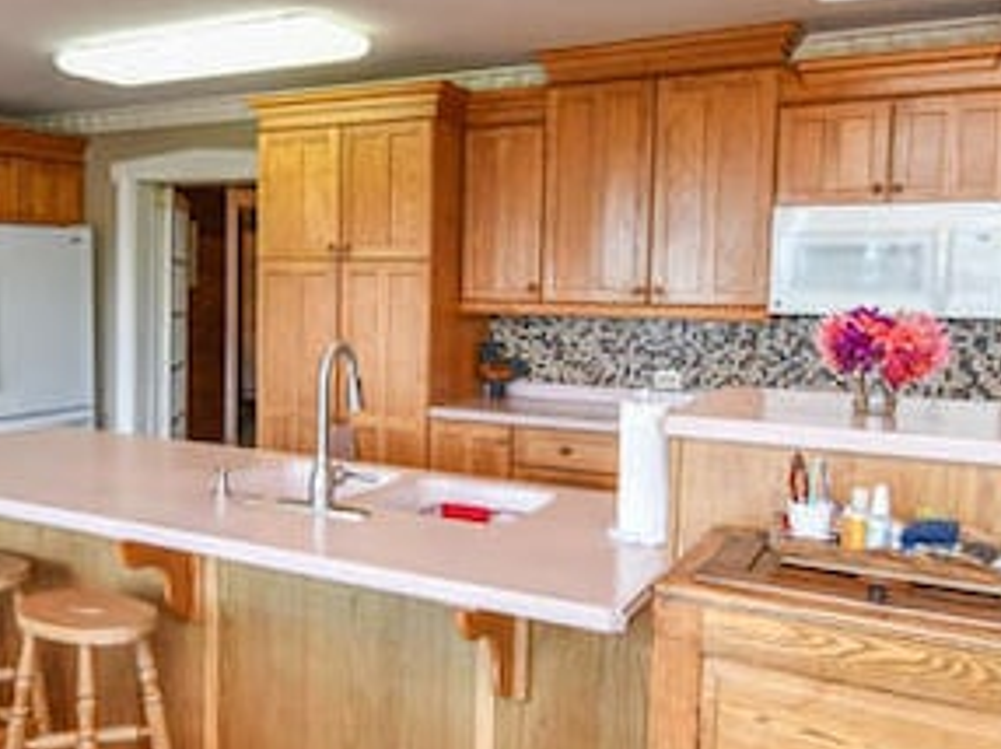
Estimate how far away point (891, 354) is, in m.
1.878
